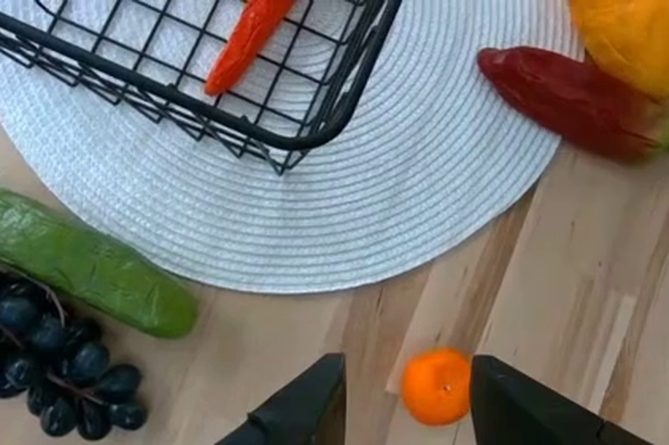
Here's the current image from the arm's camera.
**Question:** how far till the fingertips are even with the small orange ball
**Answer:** The small orange ball is 14.6 centimeters ahead.

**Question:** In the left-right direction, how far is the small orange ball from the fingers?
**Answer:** 2.5 centimeters to the right or so.

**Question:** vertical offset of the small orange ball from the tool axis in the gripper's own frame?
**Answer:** About 8.8 centimeters down.

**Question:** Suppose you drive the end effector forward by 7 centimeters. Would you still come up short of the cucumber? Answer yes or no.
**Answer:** Yes

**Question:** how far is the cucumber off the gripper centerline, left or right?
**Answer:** 17.5 centimeters to the left, approximately.

